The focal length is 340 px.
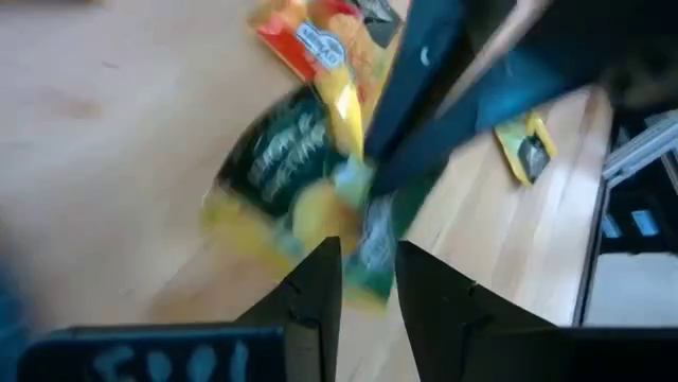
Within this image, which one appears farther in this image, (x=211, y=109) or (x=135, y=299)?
(x=211, y=109)

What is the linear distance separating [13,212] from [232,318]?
0.218 feet

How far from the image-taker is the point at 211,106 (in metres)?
0.123

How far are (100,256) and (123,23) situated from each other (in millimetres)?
75

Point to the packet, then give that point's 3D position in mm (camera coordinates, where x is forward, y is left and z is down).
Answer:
(369, 249), at (110, -9, 18)

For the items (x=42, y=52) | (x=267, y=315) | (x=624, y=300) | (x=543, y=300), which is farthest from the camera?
(x=624, y=300)

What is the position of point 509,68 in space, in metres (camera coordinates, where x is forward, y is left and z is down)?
(0.079, -0.039, -0.029)

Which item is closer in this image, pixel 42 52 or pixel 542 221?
pixel 42 52

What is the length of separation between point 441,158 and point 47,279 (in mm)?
111

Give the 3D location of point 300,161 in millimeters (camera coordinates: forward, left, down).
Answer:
(99, 12, -9)

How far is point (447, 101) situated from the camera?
90mm

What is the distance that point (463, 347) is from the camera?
0.201 feet

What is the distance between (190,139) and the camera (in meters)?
0.117

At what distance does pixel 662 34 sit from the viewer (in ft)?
0.208

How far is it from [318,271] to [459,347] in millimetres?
34

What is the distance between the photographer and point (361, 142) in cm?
10.2

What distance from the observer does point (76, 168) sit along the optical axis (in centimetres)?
9.7

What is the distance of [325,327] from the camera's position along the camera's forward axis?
2.58 inches
